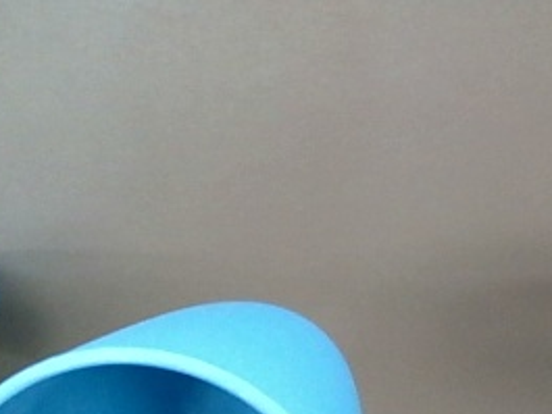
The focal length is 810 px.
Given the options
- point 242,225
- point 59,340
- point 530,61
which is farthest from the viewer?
point 59,340

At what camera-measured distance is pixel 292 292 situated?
0.485m

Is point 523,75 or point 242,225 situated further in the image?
point 242,225

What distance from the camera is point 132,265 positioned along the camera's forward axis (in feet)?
1.646

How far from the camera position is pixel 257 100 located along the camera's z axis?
1.555ft

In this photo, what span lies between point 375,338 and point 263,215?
0.099 meters

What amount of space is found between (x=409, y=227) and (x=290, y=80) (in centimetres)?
10.9

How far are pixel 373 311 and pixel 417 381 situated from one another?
0.051 metres

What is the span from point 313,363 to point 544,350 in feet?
1.054

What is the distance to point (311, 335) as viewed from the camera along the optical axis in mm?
213

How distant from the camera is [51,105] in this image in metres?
0.498

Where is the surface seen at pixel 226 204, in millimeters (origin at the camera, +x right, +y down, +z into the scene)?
(-28, -1, 486)

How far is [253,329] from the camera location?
7.18 inches

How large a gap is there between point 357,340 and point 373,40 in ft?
0.578

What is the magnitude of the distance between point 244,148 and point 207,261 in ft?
0.234

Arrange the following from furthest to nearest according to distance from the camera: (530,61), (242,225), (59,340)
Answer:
1. (59,340)
2. (242,225)
3. (530,61)

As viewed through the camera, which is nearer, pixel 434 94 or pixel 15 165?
pixel 434 94

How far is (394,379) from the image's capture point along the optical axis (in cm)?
48.1

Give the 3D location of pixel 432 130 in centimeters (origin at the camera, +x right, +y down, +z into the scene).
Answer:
(9.0, -4.4, 45.7)

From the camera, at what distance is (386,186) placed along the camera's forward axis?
18.36 inches

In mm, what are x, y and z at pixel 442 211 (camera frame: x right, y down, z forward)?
(97, 2, 462)

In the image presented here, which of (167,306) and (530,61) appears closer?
(530,61)

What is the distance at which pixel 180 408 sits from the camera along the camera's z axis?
0.784 feet
